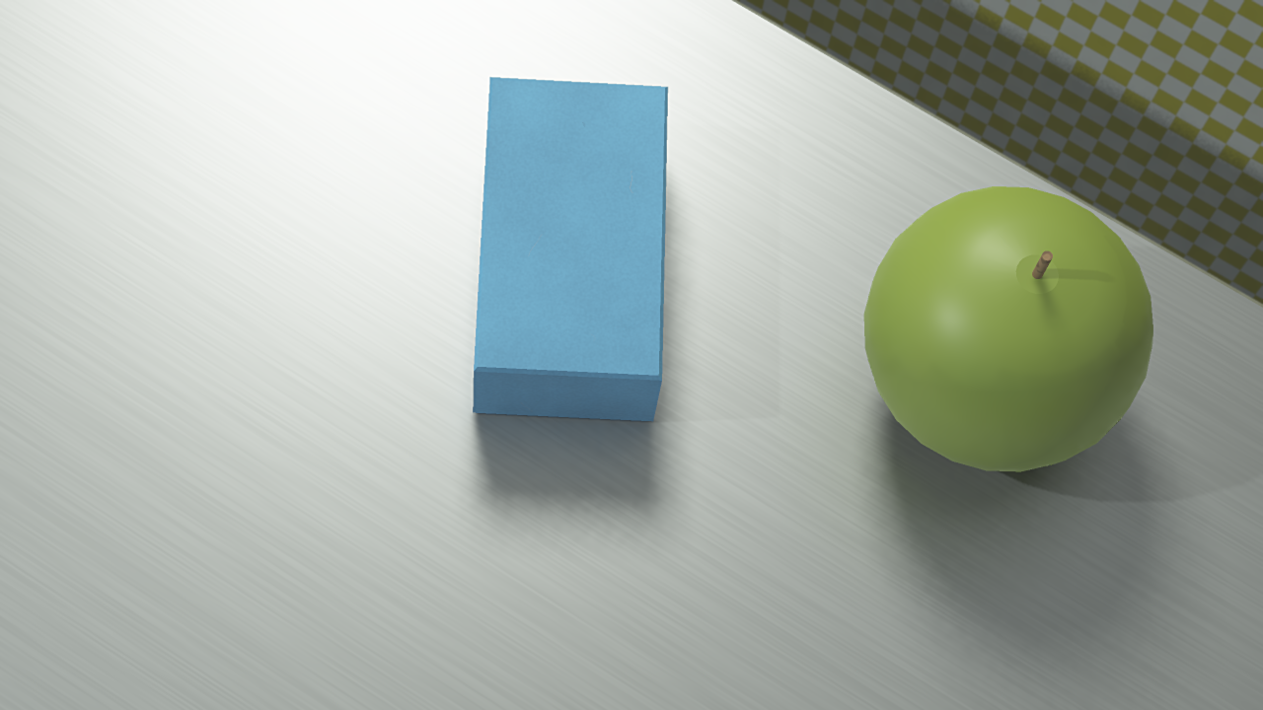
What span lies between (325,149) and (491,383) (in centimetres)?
8.8

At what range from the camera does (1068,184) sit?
3.737ft

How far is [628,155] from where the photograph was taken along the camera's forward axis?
58.6cm

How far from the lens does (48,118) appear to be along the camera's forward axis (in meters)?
0.611

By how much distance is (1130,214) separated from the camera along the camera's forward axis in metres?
1.129

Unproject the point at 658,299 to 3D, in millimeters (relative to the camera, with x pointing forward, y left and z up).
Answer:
(571, -7, 14)

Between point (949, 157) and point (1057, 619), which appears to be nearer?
point (1057, 619)

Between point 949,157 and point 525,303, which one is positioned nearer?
point 525,303

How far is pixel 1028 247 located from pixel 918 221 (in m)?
0.032

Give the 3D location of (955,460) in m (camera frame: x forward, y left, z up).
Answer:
(0.567, -0.078, -0.025)

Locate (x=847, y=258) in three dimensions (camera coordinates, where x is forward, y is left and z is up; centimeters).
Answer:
(61.1, -5.6, 2.5)

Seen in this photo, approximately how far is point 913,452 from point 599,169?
10.6 cm

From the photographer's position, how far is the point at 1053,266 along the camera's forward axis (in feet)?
1.781

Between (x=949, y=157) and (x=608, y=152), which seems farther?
(x=949, y=157)

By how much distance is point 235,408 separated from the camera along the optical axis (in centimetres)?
58.4

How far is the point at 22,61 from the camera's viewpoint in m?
0.617

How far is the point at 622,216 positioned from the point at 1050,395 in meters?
0.114

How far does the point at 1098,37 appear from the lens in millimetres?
1029

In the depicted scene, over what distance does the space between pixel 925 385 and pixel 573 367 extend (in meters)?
0.084

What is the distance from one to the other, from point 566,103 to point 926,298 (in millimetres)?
107

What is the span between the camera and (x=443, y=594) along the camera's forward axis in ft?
1.868
